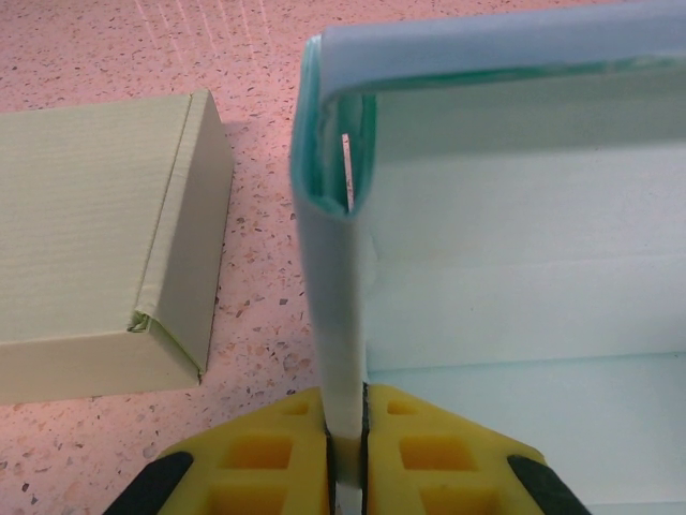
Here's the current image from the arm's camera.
If I'm looking through this camera, how far away is the spot at (502, 278)? 106 mm
If I'm looking through this camera, how far away is the spot at (18, 274)? 116 mm
If I'm looking through this camera, how far away is the spot at (271, 247)? 166 mm
If I'm looking through this camera, how far away is the spot at (334, 433)? 67 mm
If I'm looking through this camera, how far away is the spot at (256, 311)? 149 mm
If I'm looking through this camera, how far away is the spot at (620, 436)? 116 mm
What's the depth of the spot at (120, 113) in this frame? 157 mm
what is distance between the spot at (18, 274) and the spot at (620, 436) 175 mm
